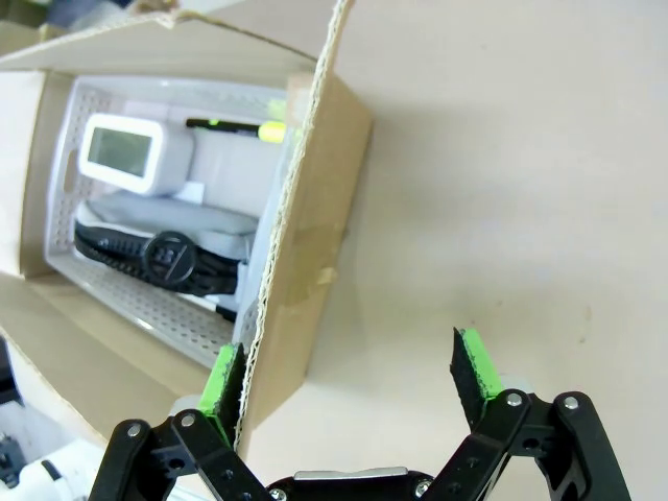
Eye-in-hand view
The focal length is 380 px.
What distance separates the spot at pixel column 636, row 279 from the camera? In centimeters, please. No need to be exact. Its depth is about 24 centimeters.
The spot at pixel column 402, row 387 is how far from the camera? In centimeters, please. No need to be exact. I'd estimate 31 centimeters.
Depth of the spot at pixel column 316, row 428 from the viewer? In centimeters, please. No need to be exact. The spot at pixel column 316, row 428 sits about 34 centimeters away.
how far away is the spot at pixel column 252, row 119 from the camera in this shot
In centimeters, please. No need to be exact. Its depth is about 33 centimeters.
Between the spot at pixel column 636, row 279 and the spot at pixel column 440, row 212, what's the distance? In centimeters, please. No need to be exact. Close to 17 centimeters.
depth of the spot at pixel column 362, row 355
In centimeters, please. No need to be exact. The spot at pixel column 362, row 355 sits about 32 centimeters away.
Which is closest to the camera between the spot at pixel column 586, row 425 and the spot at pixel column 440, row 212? Should be the spot at pixel column 586, row 425.
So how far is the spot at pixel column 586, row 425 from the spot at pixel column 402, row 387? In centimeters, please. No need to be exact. I'd say 24 centimeters.
